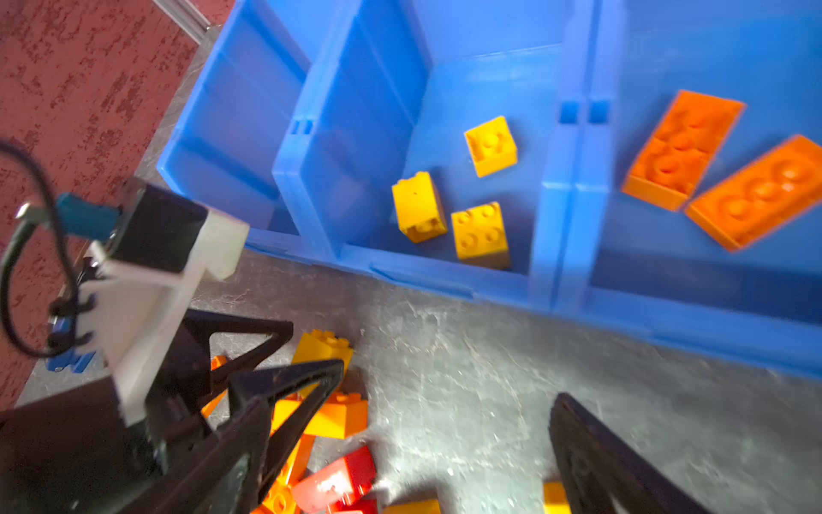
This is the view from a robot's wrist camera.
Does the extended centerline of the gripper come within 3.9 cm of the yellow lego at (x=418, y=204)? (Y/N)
Y
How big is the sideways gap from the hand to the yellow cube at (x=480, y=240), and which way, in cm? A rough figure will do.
right: 5 cm
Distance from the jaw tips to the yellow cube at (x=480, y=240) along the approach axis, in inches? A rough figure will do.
4 in
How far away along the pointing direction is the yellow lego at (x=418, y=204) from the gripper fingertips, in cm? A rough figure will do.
15 cm
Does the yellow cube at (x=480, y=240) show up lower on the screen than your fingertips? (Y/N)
N
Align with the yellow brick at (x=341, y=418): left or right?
left
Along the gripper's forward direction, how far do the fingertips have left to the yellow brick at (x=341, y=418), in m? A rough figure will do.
0.07 m
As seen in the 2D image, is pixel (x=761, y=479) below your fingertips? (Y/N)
Y
